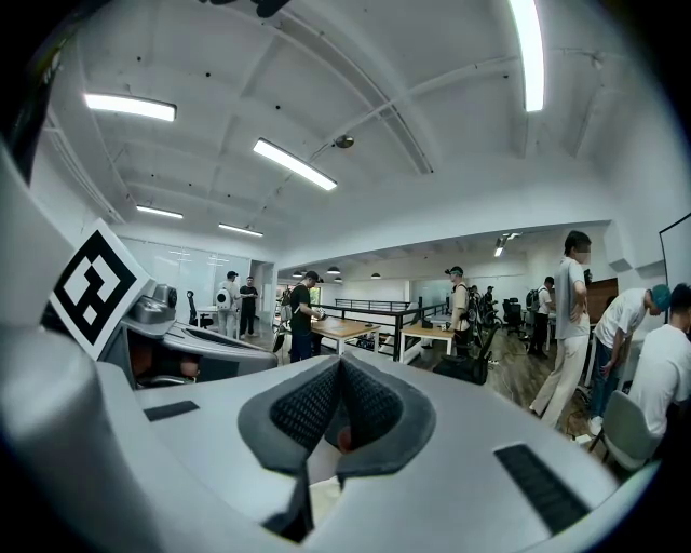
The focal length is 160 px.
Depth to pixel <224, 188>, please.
3.20 m
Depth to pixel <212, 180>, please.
2.85 m
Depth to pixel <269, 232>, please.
5.40 m
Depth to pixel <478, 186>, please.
1.86 m
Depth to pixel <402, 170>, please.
2.68 m
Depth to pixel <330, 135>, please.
2.06 m
